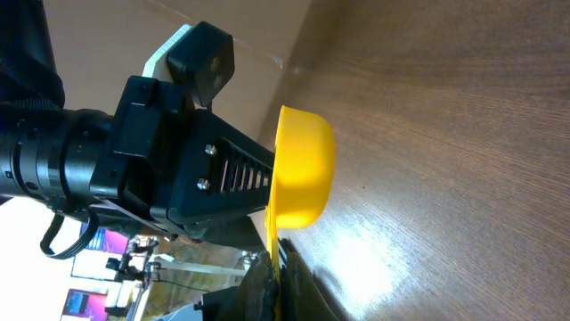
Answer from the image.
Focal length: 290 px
Seen from the camera, of the point at [376, 92] and the point at [404, 212] the further one is the point at [376, 92].
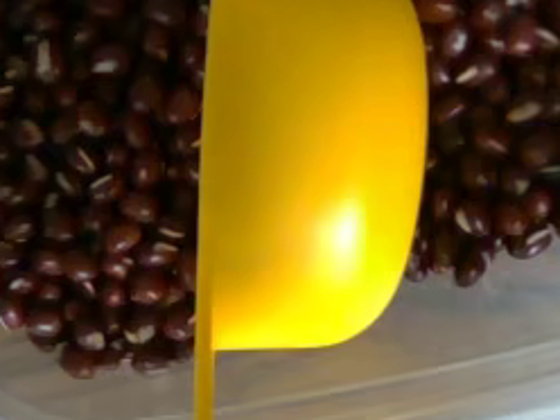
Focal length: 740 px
Seen from the camera, of the point at [71, 211] and the point at [346, 55] the further one is the point at [71, 211].
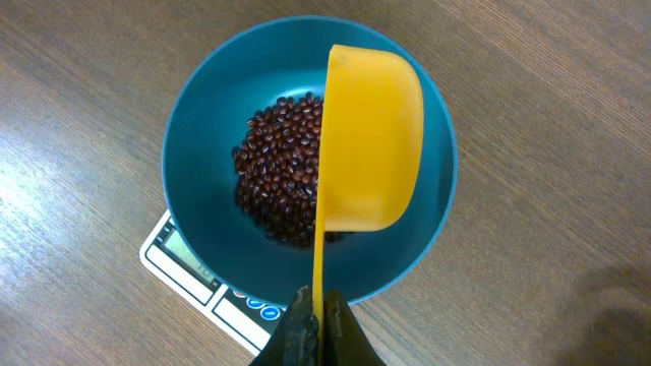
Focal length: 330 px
Seen from the camera, of the point at [216, 82] and the point at [33, 208] the further one is the point at [33, 208].
